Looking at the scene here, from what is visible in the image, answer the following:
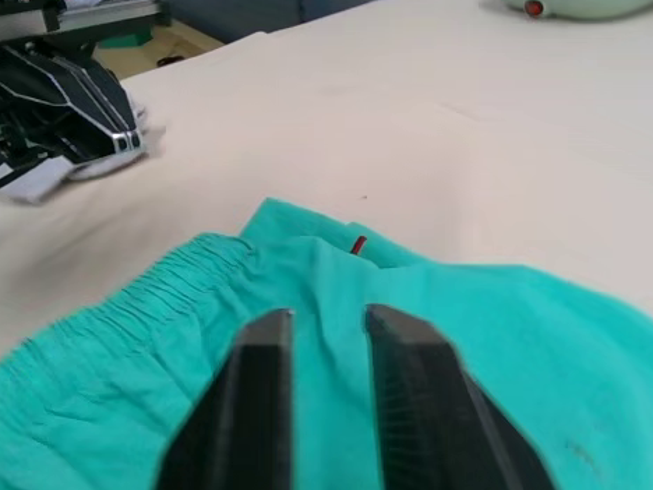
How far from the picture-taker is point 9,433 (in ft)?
0.593

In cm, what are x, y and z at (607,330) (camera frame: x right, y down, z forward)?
(9.8, 3.0, 19.3)

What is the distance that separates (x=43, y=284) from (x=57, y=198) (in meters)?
0.100

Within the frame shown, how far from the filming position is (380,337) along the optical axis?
0.282 ft

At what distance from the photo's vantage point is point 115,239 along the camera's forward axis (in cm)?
32.2

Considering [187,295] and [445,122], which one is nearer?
[187,295]

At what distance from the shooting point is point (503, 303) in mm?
202

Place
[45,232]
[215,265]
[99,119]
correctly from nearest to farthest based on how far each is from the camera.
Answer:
1. [99,119]
2. [215,265]
3. [45,232]

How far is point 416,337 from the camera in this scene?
0.264ft

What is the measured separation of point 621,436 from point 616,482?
0.015 m

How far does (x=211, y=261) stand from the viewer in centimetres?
24.4

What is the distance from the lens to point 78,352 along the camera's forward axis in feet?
0.676

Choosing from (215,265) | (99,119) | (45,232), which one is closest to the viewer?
(99,119)

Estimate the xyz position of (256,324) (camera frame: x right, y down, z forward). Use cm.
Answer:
(-1.2, 1.3, 9.1)

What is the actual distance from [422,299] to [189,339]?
89mm

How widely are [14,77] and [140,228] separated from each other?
0.153 metres

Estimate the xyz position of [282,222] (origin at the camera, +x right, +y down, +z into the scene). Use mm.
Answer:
(-21, -11, 267)

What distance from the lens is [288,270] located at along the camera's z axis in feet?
0.745

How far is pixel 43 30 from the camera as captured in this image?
0.196 meters

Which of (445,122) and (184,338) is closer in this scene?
(184,338)

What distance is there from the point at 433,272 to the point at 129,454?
129mm

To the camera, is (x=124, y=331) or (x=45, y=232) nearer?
(x=124, y=331)

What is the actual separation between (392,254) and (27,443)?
16.1 cm
